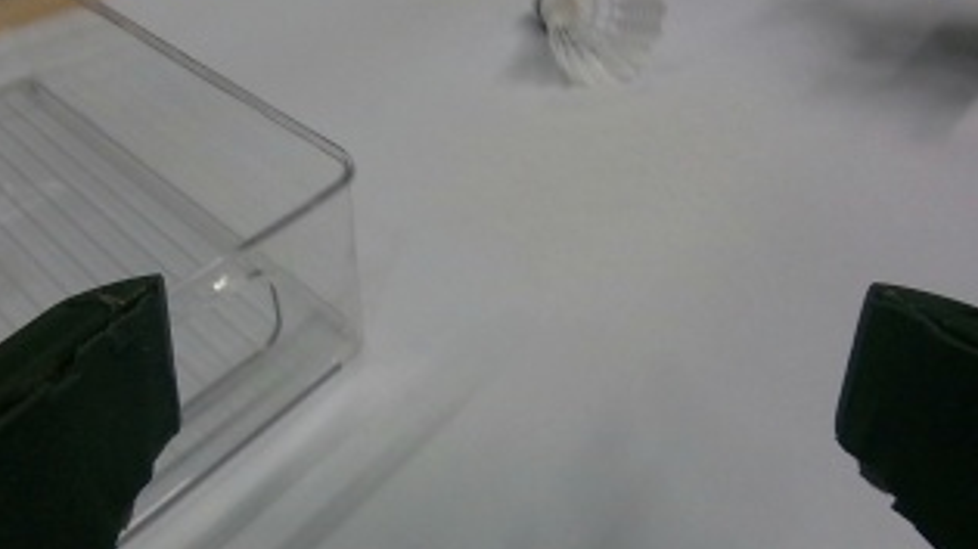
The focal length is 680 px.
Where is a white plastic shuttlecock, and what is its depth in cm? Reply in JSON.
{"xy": [597, 7], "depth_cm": 36.8}
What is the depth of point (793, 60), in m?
0.384
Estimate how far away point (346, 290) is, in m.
0.213
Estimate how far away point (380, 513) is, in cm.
19.6
